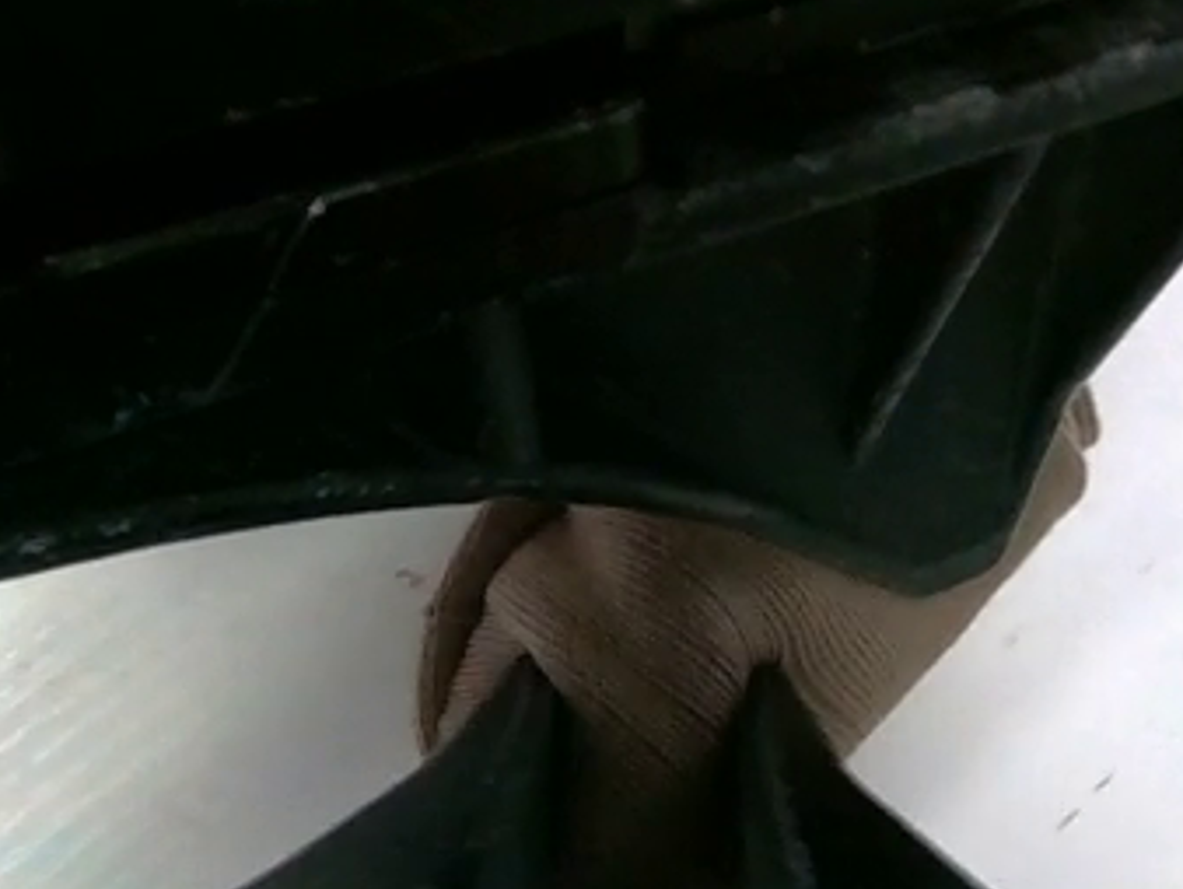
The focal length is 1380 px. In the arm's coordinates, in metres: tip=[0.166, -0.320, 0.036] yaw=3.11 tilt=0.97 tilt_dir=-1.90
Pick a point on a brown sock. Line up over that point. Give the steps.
Brown sock: at (652, 614)
Going straight down, the gripper lands at: (657, 689)
Offset right in the picture ≈ -0.005 m
Offset up in the picture ≈ 0.008 m
Picture right, in the arm's axes = (cos(yaw), sin(yaw)) = (cos(3.11), sin(3.11)) = (-1.000, 0.032)
Picture up, in the arm's axes = (-sin(yaw), cos(yaw)) = (-0.032, -1.000)
Move = offset right × picture right + offset up × picture up = -0.005 × (-1.000, 0.032) + 0.008 × (-0.032, -1.000) = (0.005, -0.008) m
New position = tip + move = (0.166, -0.320) + (0.005, -0.008) = (0.171, -0.328) m
Length of the move = √(0.005² + (-0.008)²) = 0.009 m
Lined up before the move (within 0.02 m)? 0.009 < 0.02, so yes
